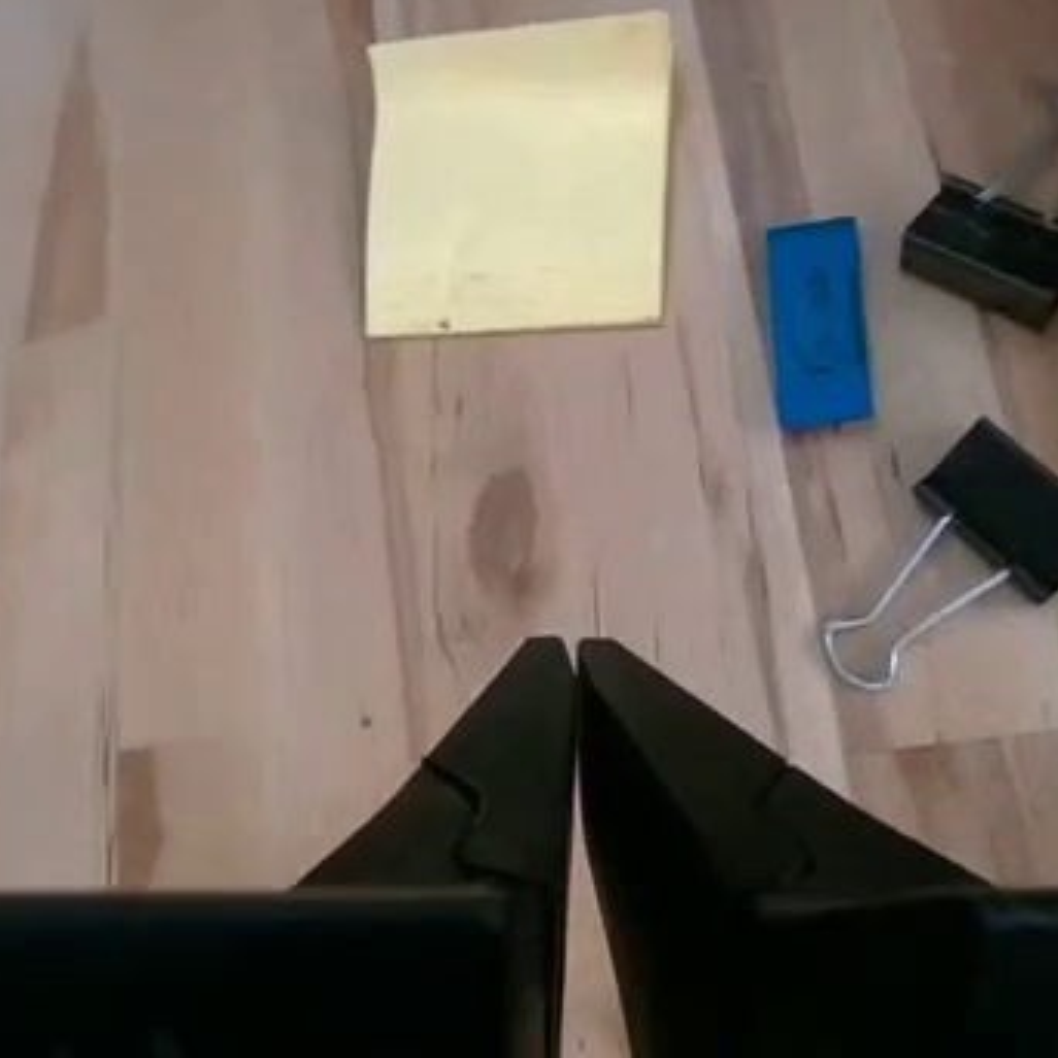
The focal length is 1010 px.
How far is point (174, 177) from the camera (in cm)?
30.0
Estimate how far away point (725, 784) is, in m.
0.070
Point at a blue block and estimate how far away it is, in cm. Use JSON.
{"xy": [815, 323], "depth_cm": 21.5}
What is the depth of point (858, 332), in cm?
21.1
